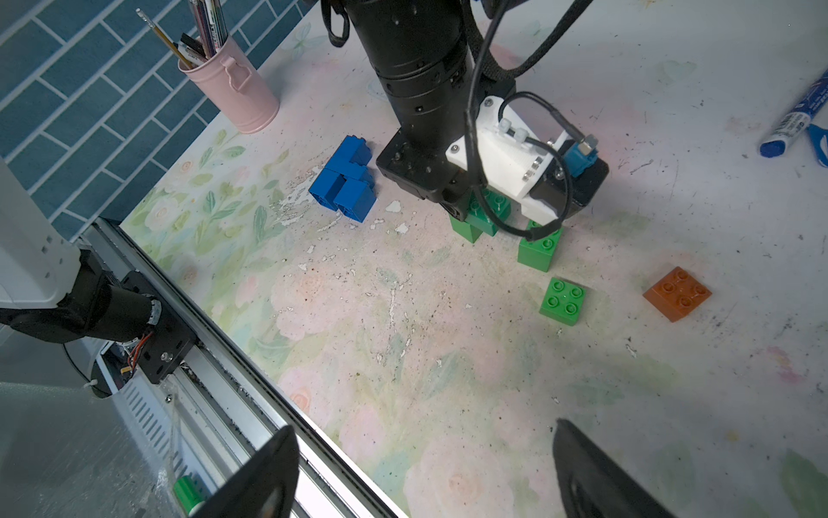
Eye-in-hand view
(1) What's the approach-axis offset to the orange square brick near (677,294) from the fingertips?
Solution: 6 inches
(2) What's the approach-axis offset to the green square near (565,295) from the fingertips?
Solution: 7 inches
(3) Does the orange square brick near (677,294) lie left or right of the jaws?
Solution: Right
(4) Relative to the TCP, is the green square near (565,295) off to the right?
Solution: Yes
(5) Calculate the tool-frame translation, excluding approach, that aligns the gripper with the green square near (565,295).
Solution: Right 5 inches and down 2 inches
